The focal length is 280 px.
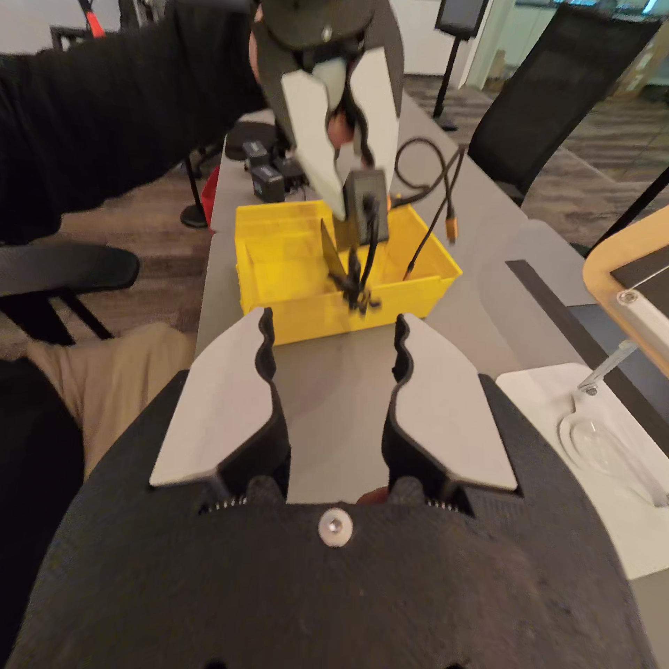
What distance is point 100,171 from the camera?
294mm

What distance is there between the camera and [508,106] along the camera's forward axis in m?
1.087

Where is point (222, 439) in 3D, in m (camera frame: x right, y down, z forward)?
(-0.027, 0.025, 0.068)

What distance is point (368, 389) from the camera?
0.380 metres

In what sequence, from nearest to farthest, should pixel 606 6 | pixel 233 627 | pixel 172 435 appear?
pixel 233 627 → pixel 172 435 → pixel 606 6

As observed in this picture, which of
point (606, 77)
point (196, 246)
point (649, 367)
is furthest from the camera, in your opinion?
point (196, 246)

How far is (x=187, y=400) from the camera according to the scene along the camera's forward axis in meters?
0.078

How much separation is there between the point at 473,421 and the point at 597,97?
4.092 ft

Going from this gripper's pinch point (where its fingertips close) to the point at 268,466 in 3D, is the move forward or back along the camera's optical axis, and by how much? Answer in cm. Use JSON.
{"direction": "back", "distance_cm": 7.1}

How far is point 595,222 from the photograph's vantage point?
203.1 cm

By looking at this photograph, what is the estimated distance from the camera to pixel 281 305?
0.336 m

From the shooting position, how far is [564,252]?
1.970 ft

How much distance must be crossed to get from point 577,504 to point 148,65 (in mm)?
391

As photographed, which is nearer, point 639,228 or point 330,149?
point 330,149

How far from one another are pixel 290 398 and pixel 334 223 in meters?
0.221

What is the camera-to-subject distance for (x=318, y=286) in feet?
1.592

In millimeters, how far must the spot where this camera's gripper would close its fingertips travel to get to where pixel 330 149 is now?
128

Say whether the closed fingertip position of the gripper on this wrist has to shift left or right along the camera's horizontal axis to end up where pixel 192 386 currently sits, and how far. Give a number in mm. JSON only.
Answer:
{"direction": "left", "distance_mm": 42}

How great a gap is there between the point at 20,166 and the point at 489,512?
1.428 feet

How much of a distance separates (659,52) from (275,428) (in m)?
6.587

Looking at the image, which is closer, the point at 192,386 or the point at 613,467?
the point at 192,386

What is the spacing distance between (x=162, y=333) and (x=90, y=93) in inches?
10.89

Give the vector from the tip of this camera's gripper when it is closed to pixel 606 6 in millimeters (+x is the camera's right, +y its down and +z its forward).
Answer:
(3529, -4249, 3504)

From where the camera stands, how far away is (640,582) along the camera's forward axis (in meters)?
0.274

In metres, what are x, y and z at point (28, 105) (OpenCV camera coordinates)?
(-0.269, -0.201, 0.247)

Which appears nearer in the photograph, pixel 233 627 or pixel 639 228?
pixel 233 627

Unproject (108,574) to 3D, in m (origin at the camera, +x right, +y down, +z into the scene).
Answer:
(-0.037, 0.040, 0.046)
